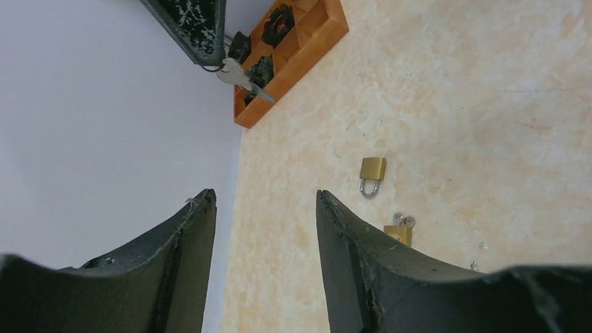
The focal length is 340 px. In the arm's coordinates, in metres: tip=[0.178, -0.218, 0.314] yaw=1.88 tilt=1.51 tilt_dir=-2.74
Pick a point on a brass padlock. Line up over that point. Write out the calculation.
Brass padlock: pixel (373, 164)
Where the gripper would land: (563, 286)
Offset right in the image ≈ -0.142 m
Offset up in the image ≈ 0.191 m
Image right, in the arm's axes = (cos(yaw), sin(yaw)) = (cos(1.88), sin(1.88)) = (-0.304, 0.953)
Image up, in the arm's axes = (-sin(yaw), cos(yaw)) = (-0.953, -0.304)
Move = offset right × image right + offset up × image up = -0.142 × (-0.304, 0.953) + 0.191 × (-0.953, -0.304) = (-0.139, -0.193) m
New position = tip + move = (0.178, -0.218) + (-0.139, -0.193) = (0.039, -0.411) m
Length of the move = √((-0.139)² + (-0.193)²) = 0.238 m
Lined up to begin with (within 0.02 m)? 0.238 ≥ 0.02, so no
